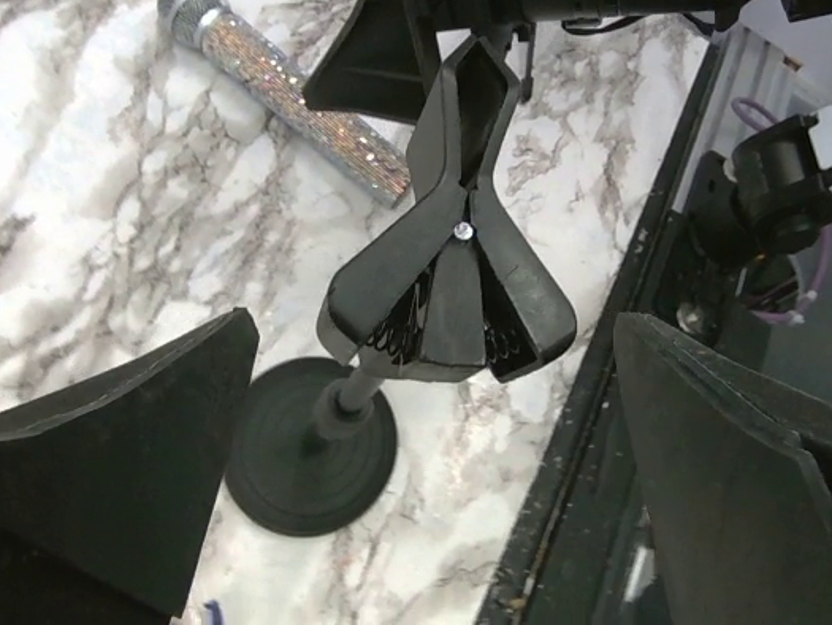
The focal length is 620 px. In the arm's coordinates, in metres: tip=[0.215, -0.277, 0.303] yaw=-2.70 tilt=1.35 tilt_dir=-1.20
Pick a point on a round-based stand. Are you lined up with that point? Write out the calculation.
Round-based stand: at (300, 483)
Spot straight below the gripper: (438, 330)
Error right in the picture ≈ -0.006 m
Error up in the picture ≈ -0.006 m
Picture right, in the arm's axes = (cos(yaw), sin(yaw)) = (cos(-2.70), sin(-2.70)) = (-0.904, -0.427)
Picture up, in the arm's axes = (-sin(yaw), cos(yaw)) = (0.427, -0.904)
Move = error right × picture right + error up × picture up = -0.006 × (-0.904, -0.427) + (-0.006) × (0.427, -0.904) = (0.003, 0.008) m
New position = tip + move = (0.215, -0.277) + (0.003, 0.008) = (0.218, -0.269) m
Length of the move = √(0.003² + 0.008²) = 0.009 m
Lined up (within 0.02 m)? 0.009 < 0.02, so yes
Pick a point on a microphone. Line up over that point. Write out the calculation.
Microphone: at (195, 13)
Spot straight below the gripper: (438, 330)
Error right in the picture ≈ -0.124 m
Error up in the picture ≈ 0.314 m
Picture right, in the arm's axes = (cos(yaw), sin(yaw)) = (cos(-2.70), sin(-2.70)) = (-0.904, -0.427)
Picture up, in the arm's axes = (-sin(yaw), cos(yaw)) = (0.427, -0.904)
Move = error right × picture right + error up × picture up = -0.124 × (-0.904, -0.427) + 0.314 × (0.427, -0.904) = (0.246, -0.231) m
New position = tip + move = (0.215, -0.277) + (0.246, -0.231) = (0.461, -0.508) m
Length of the move = √(0.246² + (-0.231)²) = 0.337 m
Already lined up (within 0.02 m)? 0.337 ≥ 0.02, so no
